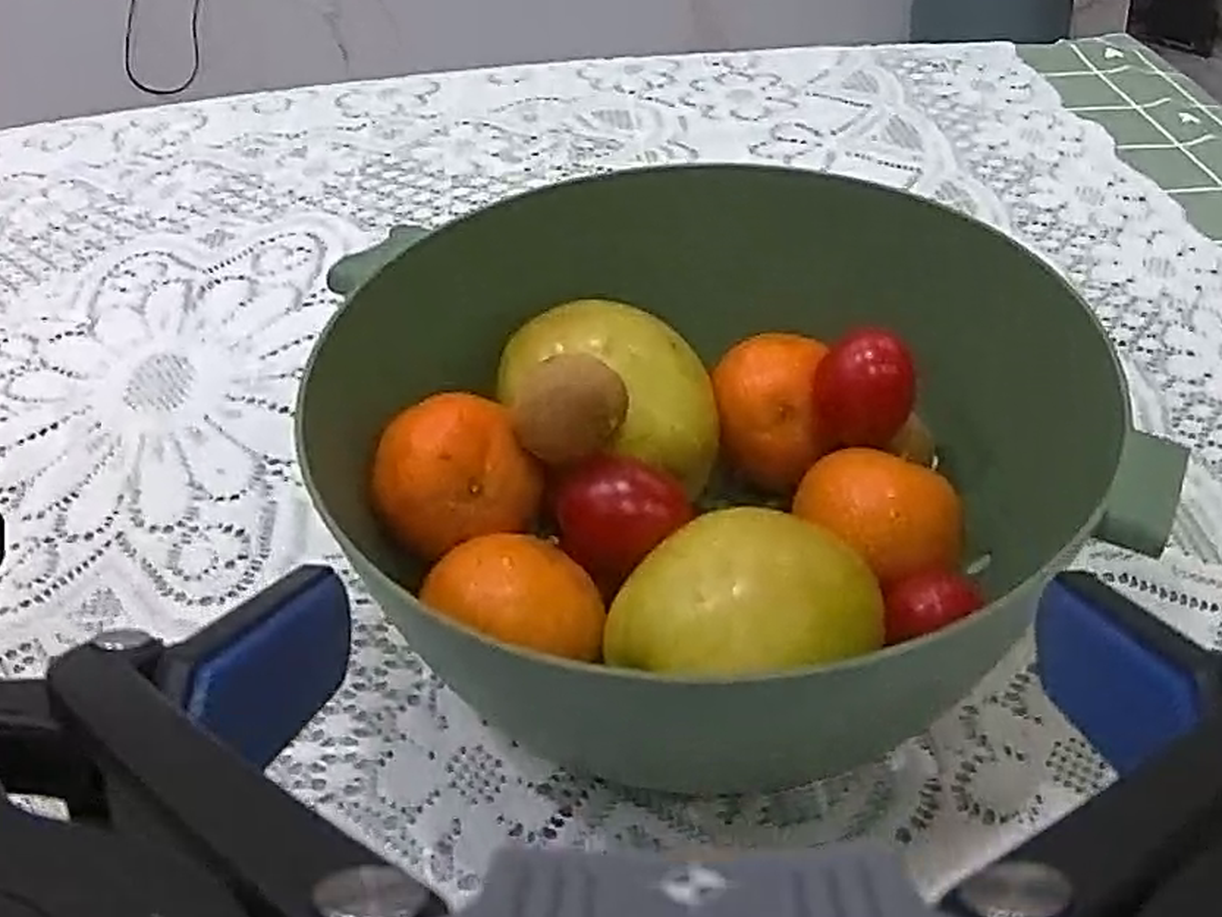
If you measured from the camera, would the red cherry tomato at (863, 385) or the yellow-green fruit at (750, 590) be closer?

The yellow-green fruit

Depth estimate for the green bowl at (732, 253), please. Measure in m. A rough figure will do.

0.34 meters

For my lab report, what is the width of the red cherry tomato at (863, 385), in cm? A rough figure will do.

3 centimeters

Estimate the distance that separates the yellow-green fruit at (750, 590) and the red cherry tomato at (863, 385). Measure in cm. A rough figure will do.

8 centimeters

